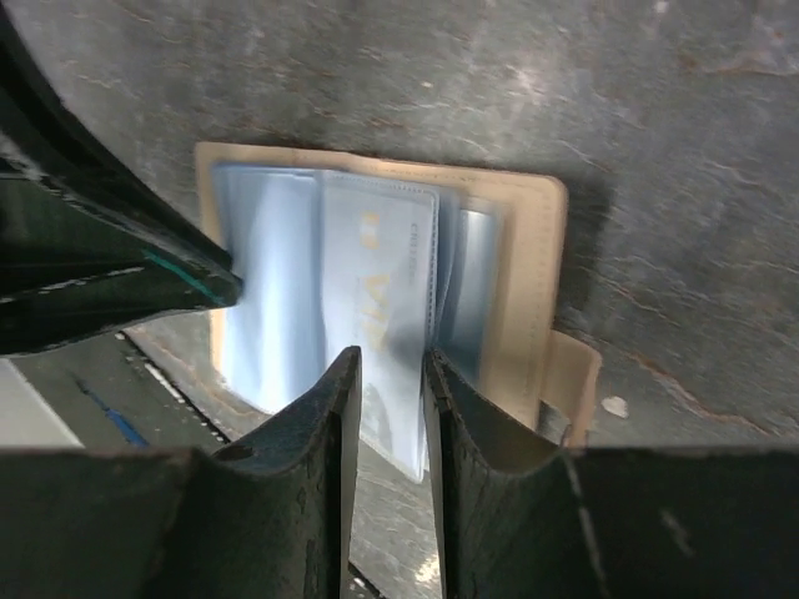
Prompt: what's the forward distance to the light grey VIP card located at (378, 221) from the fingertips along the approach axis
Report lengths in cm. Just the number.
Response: 3.3

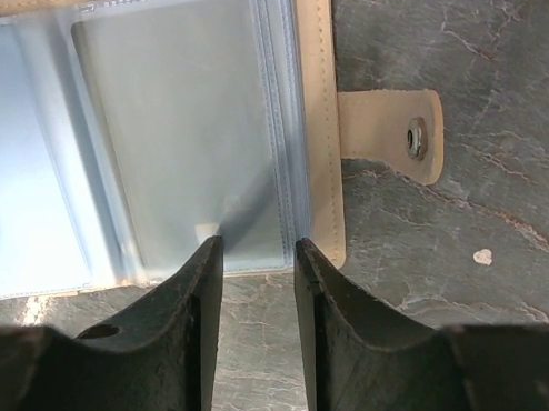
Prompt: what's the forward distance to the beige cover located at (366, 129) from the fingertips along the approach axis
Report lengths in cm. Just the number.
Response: 2.2

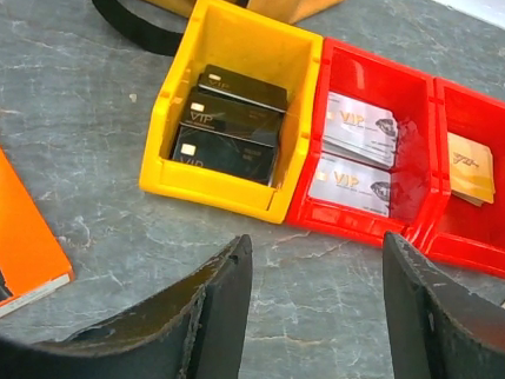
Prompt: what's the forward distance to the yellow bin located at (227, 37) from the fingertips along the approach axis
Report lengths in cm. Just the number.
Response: 30.7

